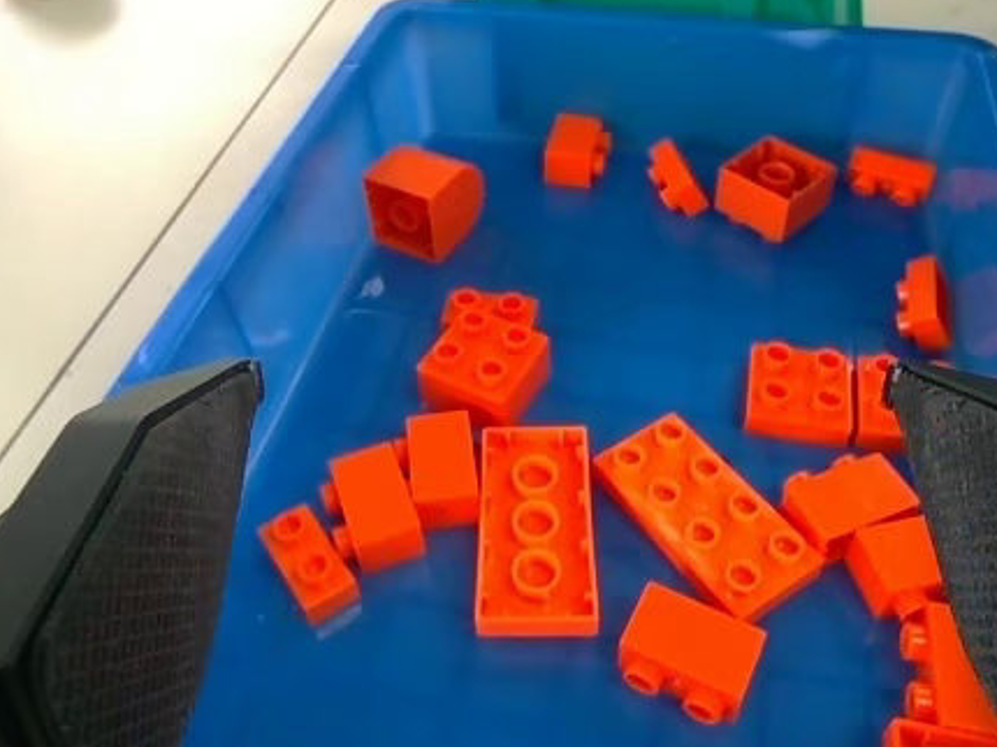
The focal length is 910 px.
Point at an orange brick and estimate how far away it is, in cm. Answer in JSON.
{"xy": [534, 539], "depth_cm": 23.2}
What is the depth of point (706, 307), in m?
0.301
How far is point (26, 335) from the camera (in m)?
0.322
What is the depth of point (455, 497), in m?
0.239
